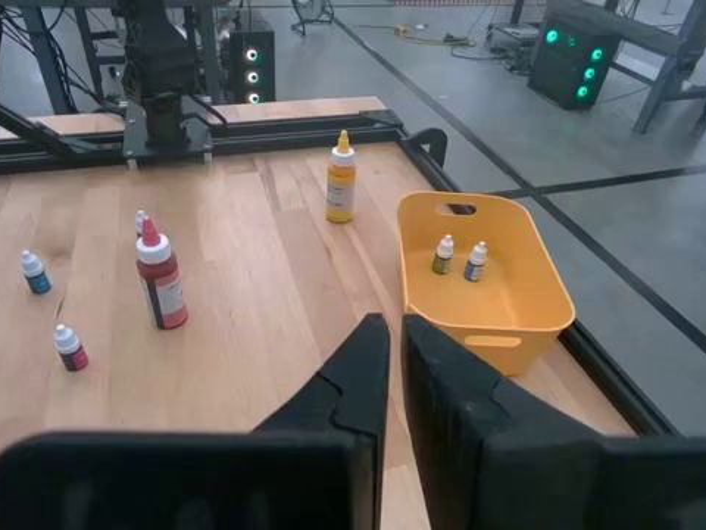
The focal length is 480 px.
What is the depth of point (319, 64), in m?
3.827
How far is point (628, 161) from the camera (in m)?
2.733
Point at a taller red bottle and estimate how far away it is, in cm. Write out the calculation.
Position in the image: (159, 271)
Endpoints: (141, 277), (178, 267)
Span in pixels = √((178 - 141)² + (277 - 267)²) = 38 px
Actual span ≈ 3.3 cm
Depth = focal length × actual span / span in pixels = 480 × 3.3 / 38 = 41.7 cm
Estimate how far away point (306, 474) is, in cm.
3.5
